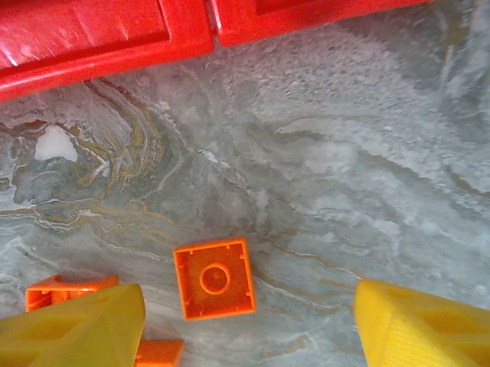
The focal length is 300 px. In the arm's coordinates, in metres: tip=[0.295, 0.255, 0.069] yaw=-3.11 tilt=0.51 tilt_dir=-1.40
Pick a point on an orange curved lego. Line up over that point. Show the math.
Orange curved lego: at (213, 269)
Spot straight below the gripper: (255, 269)
Gap right in the image ≈ -0.019 m
Gap up in the image ≈ 0.000 m
Image right, in the arm's axes = (cos(yaw), sin(yaw)) = (cos(-3.11), sin(-3.11)) = (-1.000, -0.032)
Image up, in the arm's axes = (-sin(yaw), cos(yaw)) = (0.032, -1.000)
Move = gap right · image right + gap up · image up = -0.019 · (-1.000, -0.032) + 0.000 · (0.032, -1.000) = (0.019, 0.001) m
Target = tip + move = (0.295, 0.255) + (0.019, 0.001) = (0.314, 0.256) m
Length of the move = √(0.019² + 0.001²) = 0.019 m
Lined up before moving (within 0.02 m)? 0.019 < 0.02, so yes
